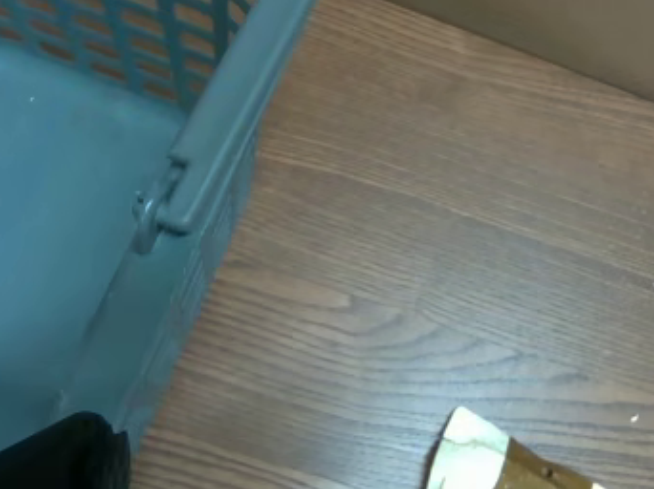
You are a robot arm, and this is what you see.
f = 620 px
Input: Would a small leftward step of the gripper, as seen by the wrist camera, shrink its side-to-side gap to the crinkled packet at pixel (488, 478)?
Output: No.
Input: Would the test x > width / 2 evaluate to true for the crinkled packet at pixel (488, 478)?
Output: Yes.
